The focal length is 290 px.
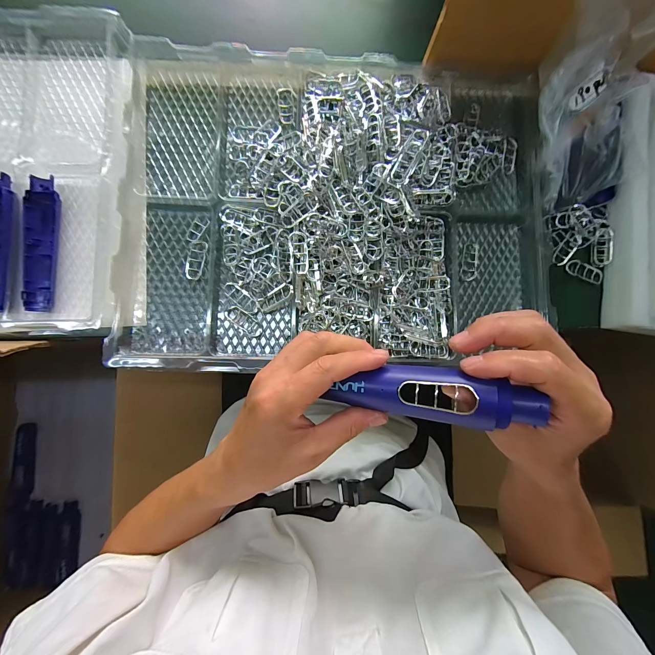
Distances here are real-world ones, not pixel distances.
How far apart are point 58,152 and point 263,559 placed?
0.55m

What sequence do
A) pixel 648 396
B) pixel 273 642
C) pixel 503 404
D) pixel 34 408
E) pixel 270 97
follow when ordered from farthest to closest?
1. pixel 648 396
2. pixel 34 408
3. pixel 270 97
4. pixel 273 642
5. pixel 503 404

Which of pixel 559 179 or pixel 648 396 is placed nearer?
pixel 559 179

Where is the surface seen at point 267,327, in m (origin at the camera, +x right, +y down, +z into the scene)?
(-0.078, 0.000, 0.381)

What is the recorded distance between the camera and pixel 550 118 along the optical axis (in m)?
0.38

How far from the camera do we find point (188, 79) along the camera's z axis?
16.08 inches

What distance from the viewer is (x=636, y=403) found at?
808mm

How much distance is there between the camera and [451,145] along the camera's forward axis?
0.39m

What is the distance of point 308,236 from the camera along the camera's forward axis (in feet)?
1.20

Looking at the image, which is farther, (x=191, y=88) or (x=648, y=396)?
(x=648, y=396)

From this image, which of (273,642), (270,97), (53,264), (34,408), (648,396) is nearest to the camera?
(273,642)

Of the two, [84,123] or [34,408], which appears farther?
[34,408]

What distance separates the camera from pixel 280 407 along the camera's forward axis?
0.19 m

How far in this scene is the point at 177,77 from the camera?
1.334 feet

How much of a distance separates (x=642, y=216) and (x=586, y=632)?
0.47m

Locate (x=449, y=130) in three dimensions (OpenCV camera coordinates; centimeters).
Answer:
(16.5, -26.8, 39.3)

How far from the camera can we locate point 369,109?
387 mm

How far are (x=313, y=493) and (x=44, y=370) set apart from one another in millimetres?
758

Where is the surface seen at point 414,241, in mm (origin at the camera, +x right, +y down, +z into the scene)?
(117, -116, 391)

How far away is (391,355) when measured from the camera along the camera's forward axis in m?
0.38

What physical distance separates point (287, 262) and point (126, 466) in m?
0.44

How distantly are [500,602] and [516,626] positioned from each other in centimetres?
1.8

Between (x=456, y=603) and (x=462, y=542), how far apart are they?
55 mm
